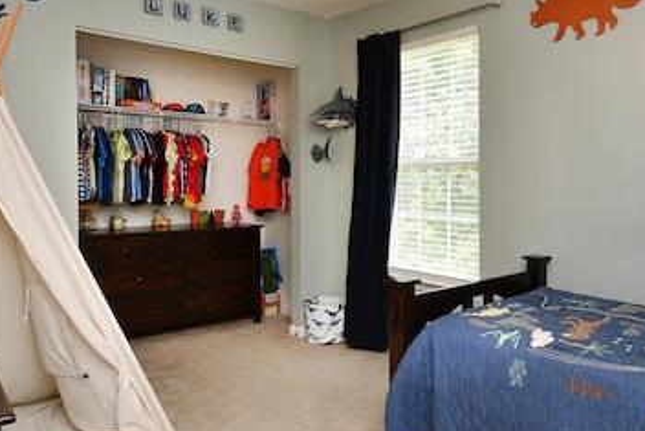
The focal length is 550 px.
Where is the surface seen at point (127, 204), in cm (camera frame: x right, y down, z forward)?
(-156, -9, 461)

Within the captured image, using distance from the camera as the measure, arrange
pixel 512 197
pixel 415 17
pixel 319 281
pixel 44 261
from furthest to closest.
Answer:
pixel 319 281
pixel 415 17
pixel 512 197
pixel 44 261

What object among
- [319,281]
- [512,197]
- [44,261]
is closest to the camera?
[44,261]

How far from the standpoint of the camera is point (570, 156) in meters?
2.89

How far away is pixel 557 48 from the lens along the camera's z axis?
293 cm

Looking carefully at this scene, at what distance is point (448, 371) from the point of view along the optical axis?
2162 mm

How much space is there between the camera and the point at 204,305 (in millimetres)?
4631

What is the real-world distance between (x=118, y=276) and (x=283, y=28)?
2.26 meters

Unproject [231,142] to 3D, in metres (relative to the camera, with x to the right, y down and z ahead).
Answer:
(-0.82, -0.68, 5.15)

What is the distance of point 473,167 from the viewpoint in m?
3.51

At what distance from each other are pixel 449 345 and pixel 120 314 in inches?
114

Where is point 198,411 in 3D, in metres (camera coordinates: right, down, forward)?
(-0.65, 1.05, 3.06)

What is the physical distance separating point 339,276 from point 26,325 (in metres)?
2.28

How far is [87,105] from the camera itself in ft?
13.5

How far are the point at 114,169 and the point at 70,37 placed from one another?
1.13m

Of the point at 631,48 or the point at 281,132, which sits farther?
the point at 281,132

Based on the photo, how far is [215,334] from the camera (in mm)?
4543

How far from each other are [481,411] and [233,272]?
3034 millimetres

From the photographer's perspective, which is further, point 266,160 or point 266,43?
point 266,160

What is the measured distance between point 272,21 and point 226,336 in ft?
8.23

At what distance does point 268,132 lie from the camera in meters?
5.28

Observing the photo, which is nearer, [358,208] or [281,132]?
[358,208]

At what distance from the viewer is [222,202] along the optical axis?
5.15 metres
